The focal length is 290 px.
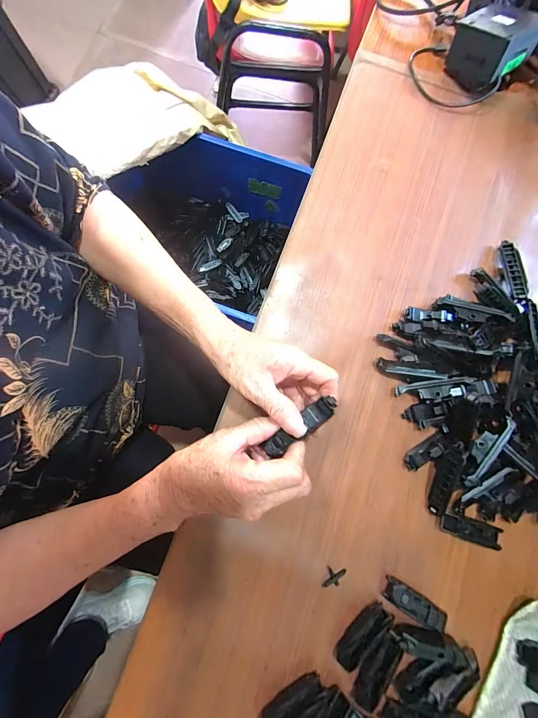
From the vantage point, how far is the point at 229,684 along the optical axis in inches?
12.32

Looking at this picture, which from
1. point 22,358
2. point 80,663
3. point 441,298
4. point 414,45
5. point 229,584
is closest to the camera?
point 22,358

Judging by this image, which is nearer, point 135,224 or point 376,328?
point 135,224

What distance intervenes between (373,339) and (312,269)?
0.113 m

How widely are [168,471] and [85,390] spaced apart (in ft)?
0.443

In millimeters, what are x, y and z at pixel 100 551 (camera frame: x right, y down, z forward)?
(-139, 155, 247)

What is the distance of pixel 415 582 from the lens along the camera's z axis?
0.340 meters

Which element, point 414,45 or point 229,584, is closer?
point 229,584

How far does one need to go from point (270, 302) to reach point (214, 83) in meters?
1.210

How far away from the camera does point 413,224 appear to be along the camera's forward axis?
375 mm

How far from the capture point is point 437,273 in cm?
37.9

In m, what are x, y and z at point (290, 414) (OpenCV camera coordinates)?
(0.017, 0.044, 0.248)

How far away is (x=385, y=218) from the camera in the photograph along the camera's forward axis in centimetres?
36.7

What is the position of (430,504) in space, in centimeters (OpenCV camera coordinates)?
(17.2, 15.3, 34.0)

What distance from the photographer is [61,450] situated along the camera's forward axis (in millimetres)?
307

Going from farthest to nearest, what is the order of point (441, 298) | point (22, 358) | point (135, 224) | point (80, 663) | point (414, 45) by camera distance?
point (80, 663) > point (414, 45) > point (441, 298) > point (135, 224) > point (22, 358)

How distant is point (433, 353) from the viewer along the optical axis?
0.338m

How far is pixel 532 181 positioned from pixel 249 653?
660 mm

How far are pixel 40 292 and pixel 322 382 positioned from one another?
0.843 ft

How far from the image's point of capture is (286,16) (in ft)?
2.042

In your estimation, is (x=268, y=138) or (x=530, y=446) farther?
(x=268, y=138)

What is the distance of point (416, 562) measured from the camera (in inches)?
13.56

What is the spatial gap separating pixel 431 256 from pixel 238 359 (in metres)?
0.297
